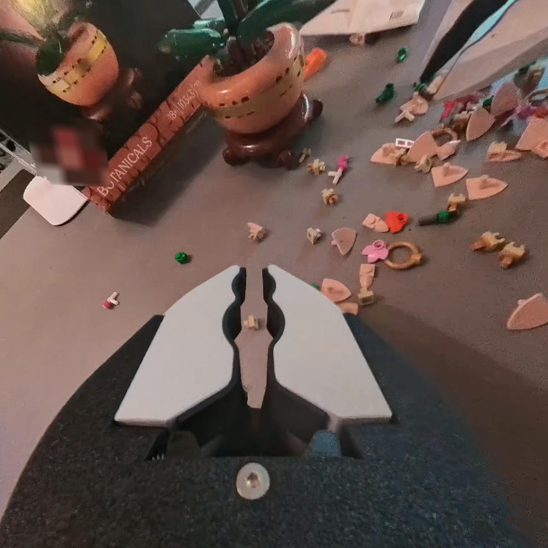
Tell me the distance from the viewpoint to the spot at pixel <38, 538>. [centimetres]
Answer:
Approximately 3.9 cm.
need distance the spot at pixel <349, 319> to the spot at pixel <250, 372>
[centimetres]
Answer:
Approximately 9.7 cm.
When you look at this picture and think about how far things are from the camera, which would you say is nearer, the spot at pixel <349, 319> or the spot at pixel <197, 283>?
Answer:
The spot at pixel <349, 319>.
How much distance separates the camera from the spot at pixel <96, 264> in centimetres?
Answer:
Approximately 26.8 cm.
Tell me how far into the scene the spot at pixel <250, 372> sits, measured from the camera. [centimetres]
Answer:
Approximately 17.0 cm.
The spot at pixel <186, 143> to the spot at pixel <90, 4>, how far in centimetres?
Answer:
Approximately 12.4 cm.
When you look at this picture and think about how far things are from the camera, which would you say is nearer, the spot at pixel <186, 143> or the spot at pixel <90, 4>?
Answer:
The spot at pixel <90, 4>.
